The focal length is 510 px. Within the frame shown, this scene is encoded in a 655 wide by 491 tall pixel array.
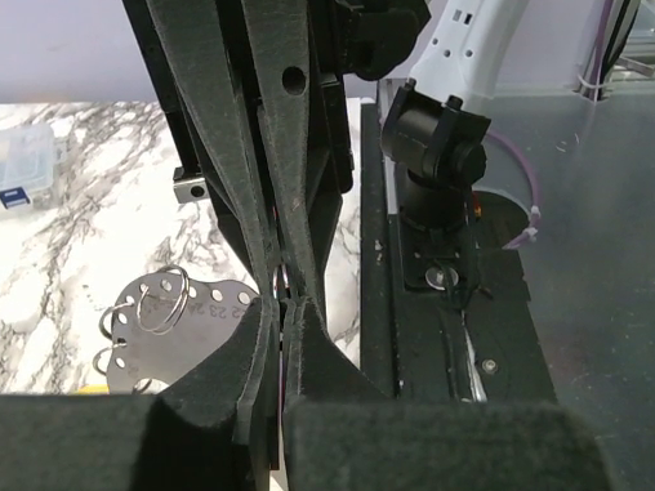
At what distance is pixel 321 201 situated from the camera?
0.20m

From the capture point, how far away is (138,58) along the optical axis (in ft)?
2.44

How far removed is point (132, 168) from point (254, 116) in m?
0.52

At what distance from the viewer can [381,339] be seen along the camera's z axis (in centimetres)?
44.7

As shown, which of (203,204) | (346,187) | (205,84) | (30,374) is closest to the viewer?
(205,84)

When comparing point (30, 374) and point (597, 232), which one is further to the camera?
point (597, 232)

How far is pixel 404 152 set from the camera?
0.46 m

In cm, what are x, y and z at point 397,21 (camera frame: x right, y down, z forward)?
(3.9, -12.5, 28.2)

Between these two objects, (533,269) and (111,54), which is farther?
(111,54)

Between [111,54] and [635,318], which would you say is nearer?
[635,318]

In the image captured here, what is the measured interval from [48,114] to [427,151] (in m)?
0.61

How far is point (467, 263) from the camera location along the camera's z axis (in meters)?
0.50

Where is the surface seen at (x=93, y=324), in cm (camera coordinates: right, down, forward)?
(-21.9, 7.3, 46.3)

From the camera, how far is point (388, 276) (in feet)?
1.64

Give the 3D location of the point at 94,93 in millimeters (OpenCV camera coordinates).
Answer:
(-370, -242, 786)

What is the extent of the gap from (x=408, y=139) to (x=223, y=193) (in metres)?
0.29

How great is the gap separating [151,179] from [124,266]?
0.15 meters

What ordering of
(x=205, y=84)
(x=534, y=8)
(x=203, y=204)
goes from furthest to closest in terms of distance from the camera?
(x=534, y=8), (x=203, y=204), (x=205, y=84)

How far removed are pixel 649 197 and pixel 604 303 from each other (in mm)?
178

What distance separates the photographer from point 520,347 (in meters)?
0.43

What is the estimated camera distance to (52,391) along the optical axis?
414mm

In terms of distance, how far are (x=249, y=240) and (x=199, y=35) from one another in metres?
0.07

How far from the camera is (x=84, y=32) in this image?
2.370 ft
